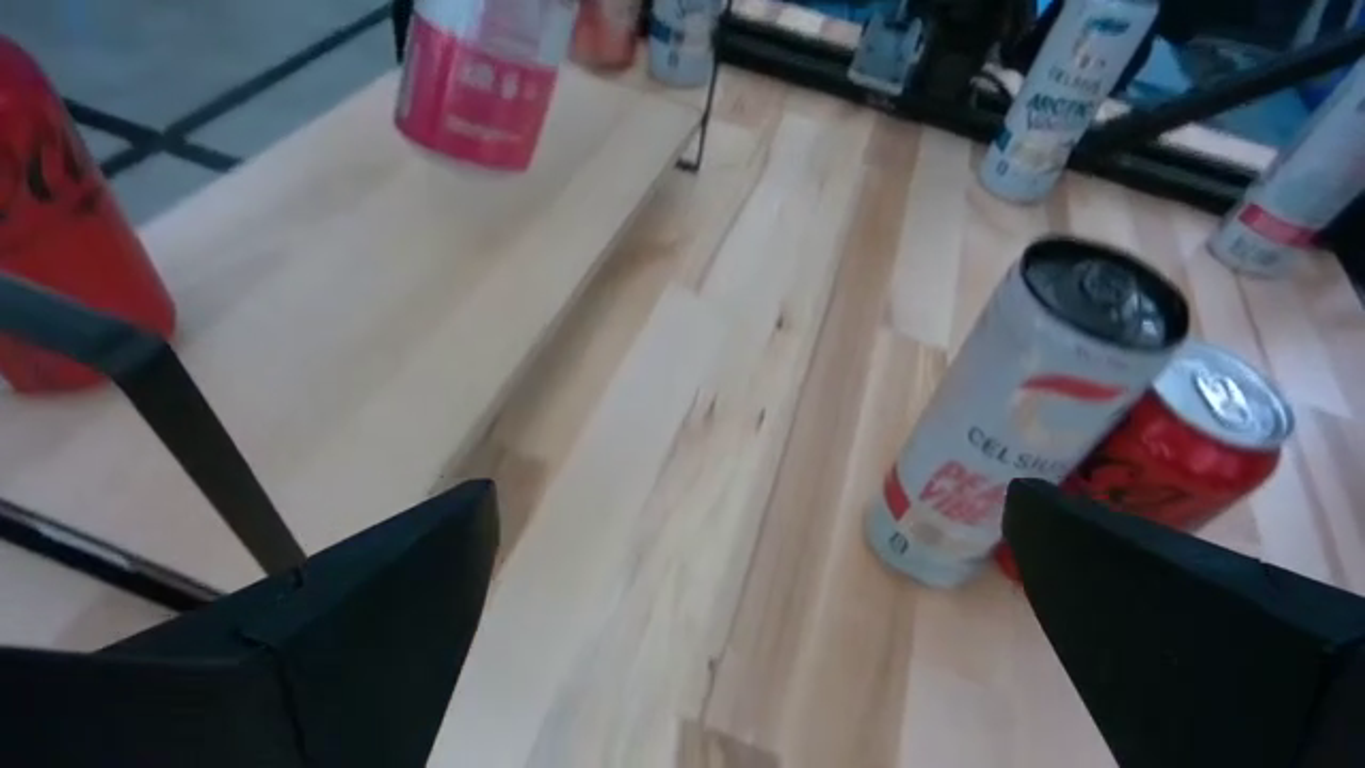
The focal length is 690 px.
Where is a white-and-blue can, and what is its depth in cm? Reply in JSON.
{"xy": [689, 50], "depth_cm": 57.1}
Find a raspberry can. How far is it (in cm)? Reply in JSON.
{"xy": [485, 45], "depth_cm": 28.8}
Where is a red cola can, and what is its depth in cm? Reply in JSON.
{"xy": [73, 252], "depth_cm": 22.8}
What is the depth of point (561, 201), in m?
0.390
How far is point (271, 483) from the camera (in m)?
0.250
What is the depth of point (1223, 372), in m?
0.253
